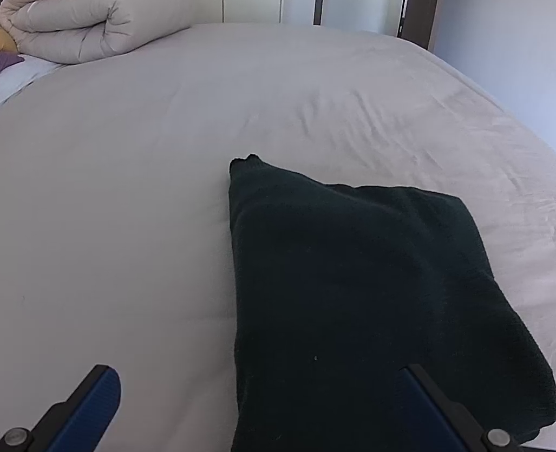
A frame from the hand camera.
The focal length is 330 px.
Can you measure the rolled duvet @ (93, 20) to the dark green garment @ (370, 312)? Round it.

I get 124 centimetres.

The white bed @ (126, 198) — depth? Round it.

It's about 36 centimetres away.

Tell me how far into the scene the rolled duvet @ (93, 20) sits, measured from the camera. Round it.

Maybe 87 centimetres.

